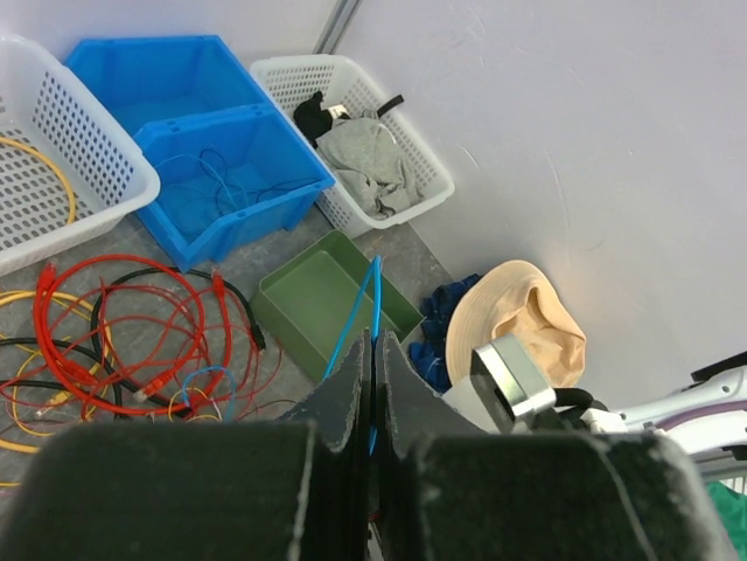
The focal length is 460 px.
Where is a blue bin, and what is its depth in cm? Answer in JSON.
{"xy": [242, 178], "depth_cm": 73.4}
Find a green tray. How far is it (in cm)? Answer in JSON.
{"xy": [301, 303], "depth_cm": 67.7}
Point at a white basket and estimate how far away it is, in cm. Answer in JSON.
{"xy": [292, 78], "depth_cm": 80.6}
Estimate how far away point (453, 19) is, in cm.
74.5
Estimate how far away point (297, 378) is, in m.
0.619
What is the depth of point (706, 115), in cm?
59.0
